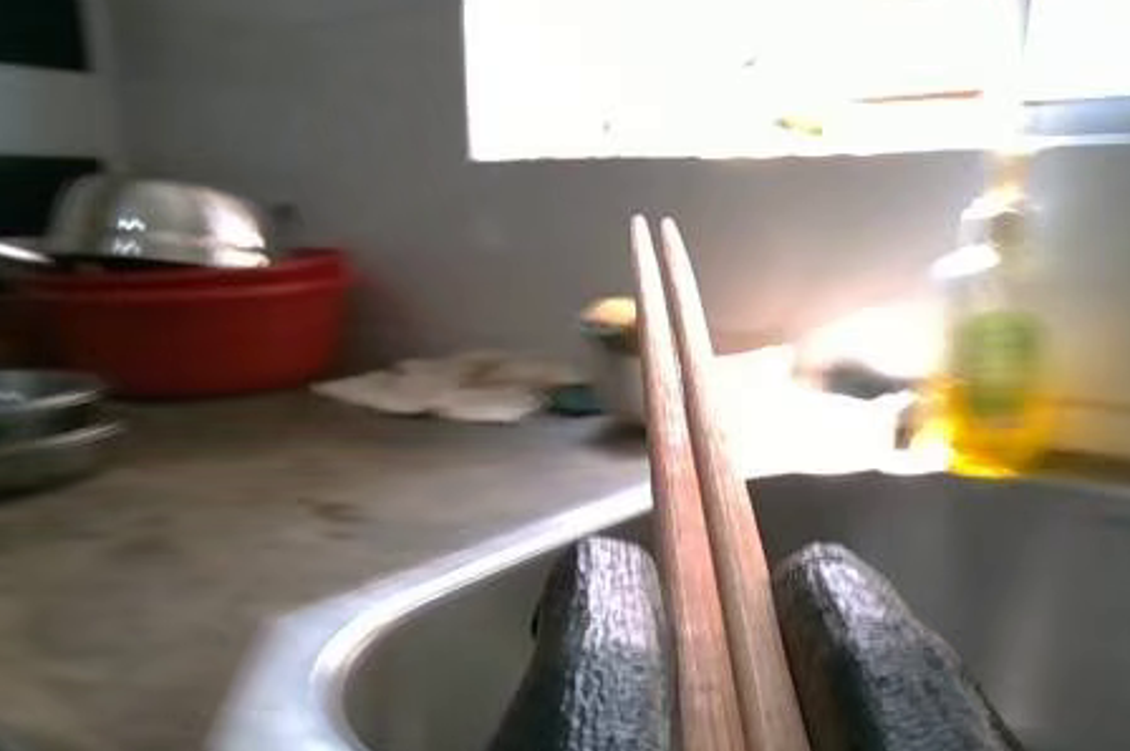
In real life, the steel bowl at (x=112, y=217) is about 17.6 centimetres long.
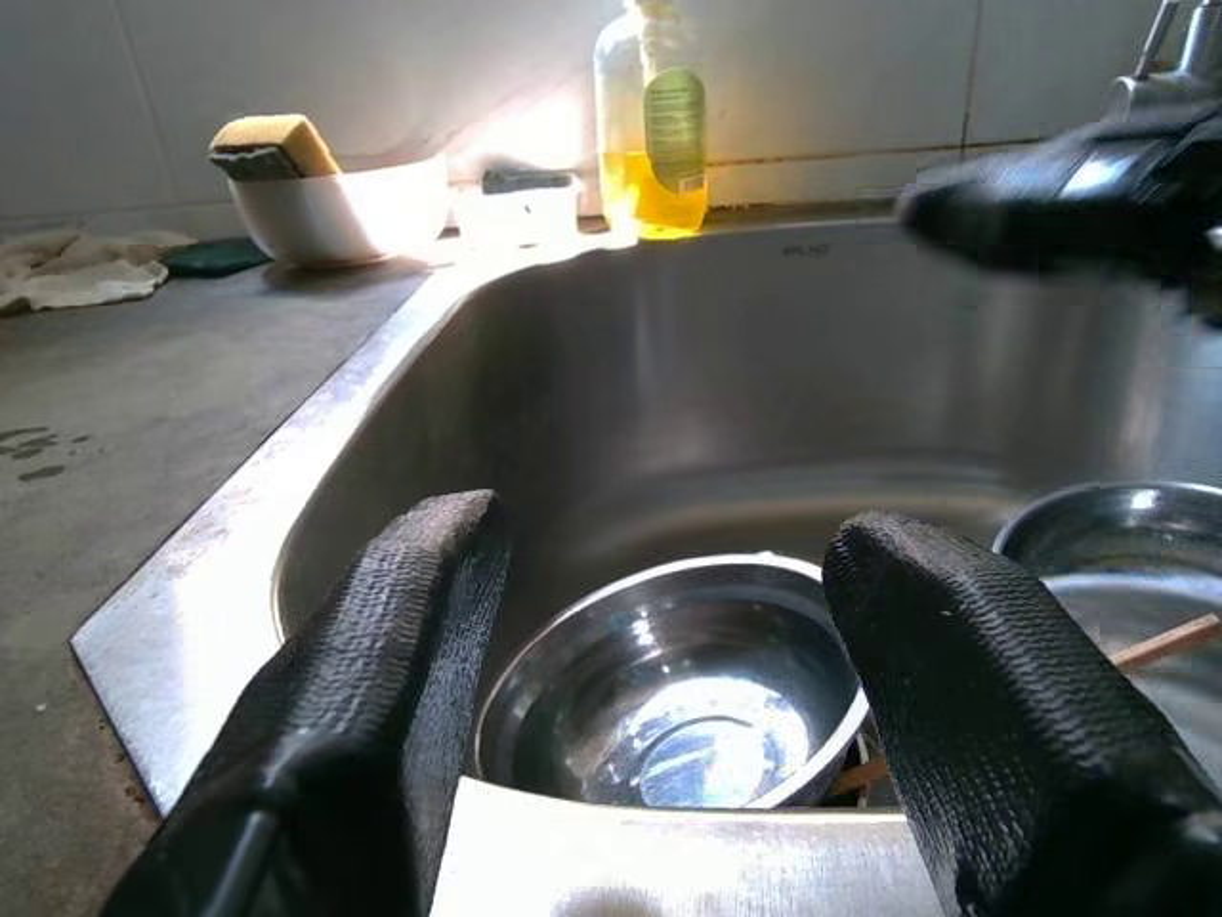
In real life, the bowl at (x=350, y=218) is about 12.1 centimetres long.
